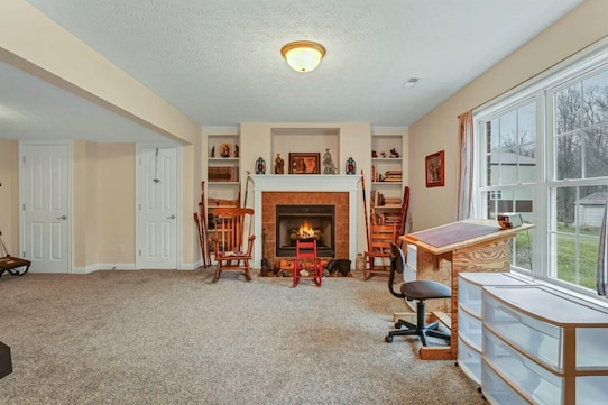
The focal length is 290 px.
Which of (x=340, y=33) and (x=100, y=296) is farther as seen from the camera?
(x=100, y=296)

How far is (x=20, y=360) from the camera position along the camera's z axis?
208 cm

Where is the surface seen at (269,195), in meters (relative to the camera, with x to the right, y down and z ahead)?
(-0.59, -0.12, 4.94)

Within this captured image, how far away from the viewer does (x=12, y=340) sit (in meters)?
2.38

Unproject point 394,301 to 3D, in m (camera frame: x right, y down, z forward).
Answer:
(1.05, 1.15, 3.35)

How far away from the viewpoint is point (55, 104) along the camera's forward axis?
3.23m

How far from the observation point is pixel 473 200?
3.16 metres

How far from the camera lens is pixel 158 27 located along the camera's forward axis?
214 centimetres

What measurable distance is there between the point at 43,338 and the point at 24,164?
3.91 m

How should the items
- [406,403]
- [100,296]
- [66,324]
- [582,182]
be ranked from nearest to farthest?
[406,403] → [582,182] → [66,324] → [100,296]

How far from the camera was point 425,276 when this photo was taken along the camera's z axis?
9.01 ft

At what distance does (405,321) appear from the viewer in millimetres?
2577

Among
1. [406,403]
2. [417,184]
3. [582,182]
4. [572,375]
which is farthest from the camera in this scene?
[417,184]

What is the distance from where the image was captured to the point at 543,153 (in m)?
2.33

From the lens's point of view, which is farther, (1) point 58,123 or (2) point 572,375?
(1) point 58,123

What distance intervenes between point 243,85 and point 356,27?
154 cm

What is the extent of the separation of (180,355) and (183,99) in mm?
2986

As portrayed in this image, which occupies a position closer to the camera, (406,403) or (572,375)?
(572,375)

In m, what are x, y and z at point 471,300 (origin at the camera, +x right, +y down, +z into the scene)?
(1.19, 0.69, 2.03)

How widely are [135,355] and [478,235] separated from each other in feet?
8.95

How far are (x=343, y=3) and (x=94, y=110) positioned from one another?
3.10 meters

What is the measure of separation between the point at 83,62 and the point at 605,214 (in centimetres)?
375

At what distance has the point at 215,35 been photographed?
225cm
